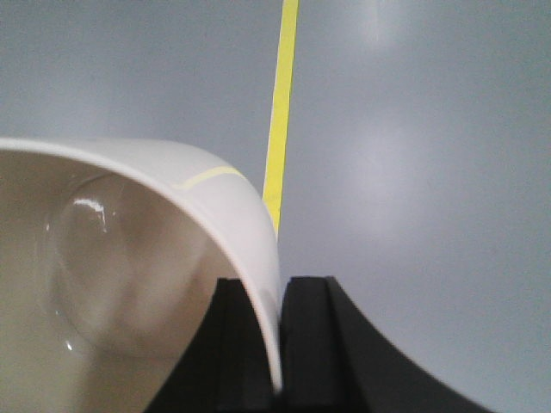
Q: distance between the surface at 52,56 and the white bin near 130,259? 62.8 inches
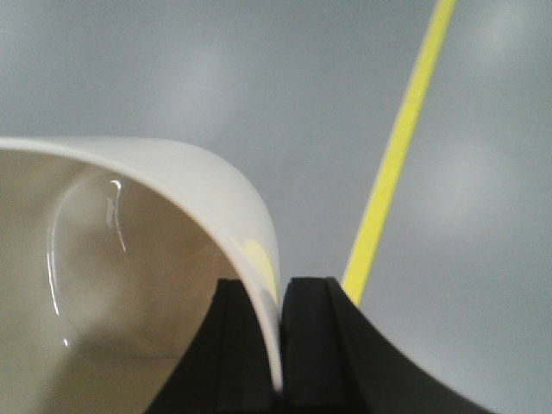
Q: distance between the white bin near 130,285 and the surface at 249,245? 4.0 inches
